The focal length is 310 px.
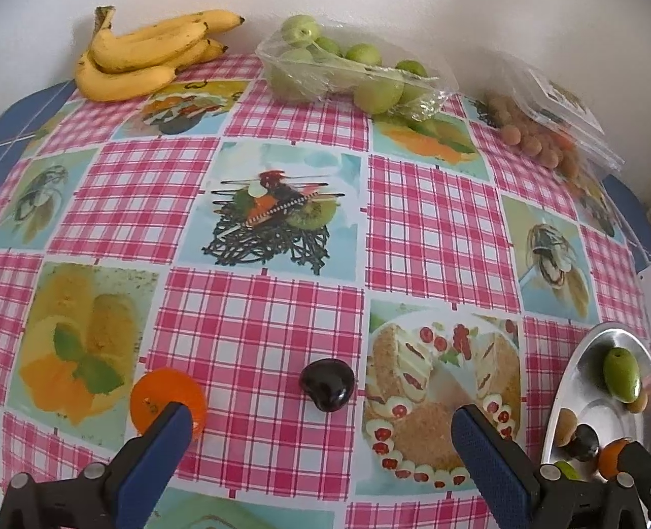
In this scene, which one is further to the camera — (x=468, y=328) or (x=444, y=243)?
(x=444, y=243)

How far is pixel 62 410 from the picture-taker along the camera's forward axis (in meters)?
0.124

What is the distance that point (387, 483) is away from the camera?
0.438 ft

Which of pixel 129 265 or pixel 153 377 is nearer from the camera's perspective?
pixel 153 377

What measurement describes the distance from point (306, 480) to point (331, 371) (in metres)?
0.060

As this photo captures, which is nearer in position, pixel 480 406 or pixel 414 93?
pixel 480 406

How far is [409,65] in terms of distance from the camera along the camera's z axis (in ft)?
0.947

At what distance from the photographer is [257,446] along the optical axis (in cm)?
13.6

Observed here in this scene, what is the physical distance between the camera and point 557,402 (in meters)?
0.133

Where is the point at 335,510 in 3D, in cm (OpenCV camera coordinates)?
(0.6, 12.5, 12.4)

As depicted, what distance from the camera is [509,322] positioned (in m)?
0.190

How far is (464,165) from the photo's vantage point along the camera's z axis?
0.258m

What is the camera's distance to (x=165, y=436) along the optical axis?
0.077 m

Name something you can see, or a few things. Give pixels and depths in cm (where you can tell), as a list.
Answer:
- orange (165, 398)
- dark plum (328, 385): 13.8 cm
- round metal tray (583, 362): 17.4 cm

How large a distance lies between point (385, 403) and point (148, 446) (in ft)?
0.410

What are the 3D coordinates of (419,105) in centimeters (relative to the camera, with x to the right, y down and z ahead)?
(8.4, -14.8, 24.9)

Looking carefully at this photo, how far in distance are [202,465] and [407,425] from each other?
0.114 m

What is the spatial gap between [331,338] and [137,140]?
244 mm
